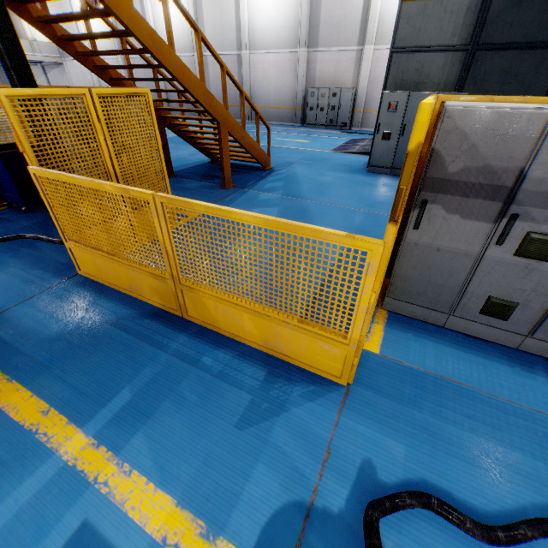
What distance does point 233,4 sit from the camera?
17125 mm

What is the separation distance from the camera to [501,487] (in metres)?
1.93

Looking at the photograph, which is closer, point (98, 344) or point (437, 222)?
point (437, 222)

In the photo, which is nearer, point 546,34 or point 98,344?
point 98,344

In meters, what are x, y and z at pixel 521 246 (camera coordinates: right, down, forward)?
(2.19, -0.25, 2.42)

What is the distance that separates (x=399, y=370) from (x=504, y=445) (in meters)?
0.89

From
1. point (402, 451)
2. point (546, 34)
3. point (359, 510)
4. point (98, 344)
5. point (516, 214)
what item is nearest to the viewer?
point (359, 510)

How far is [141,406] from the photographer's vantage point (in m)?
2.38

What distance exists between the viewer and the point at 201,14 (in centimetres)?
1822

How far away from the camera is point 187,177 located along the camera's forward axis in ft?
26.8

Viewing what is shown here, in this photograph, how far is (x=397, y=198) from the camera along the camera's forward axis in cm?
156

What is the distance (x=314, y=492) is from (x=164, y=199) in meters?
2.55

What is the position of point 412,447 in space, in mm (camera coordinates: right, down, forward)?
(1077, 1351, 2135)

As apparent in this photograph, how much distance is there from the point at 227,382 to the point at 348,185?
673cm

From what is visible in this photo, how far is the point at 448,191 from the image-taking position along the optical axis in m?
2.48

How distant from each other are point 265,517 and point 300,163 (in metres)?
9.87

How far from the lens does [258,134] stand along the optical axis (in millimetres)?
8094

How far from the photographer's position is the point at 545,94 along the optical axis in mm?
6797

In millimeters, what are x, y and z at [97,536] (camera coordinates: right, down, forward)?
(-1095, 1626, 1697)

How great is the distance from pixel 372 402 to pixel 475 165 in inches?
87.3

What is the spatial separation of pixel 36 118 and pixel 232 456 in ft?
13.5

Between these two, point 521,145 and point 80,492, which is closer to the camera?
point 80,492

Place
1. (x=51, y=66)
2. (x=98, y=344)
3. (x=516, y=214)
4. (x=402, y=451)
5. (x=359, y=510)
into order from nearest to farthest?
1. (x=359, y=510)
2. (x=402, y=451)
3. (x=516, y=214)
4. (x=98, y=344)
5. (x=51, y=66)
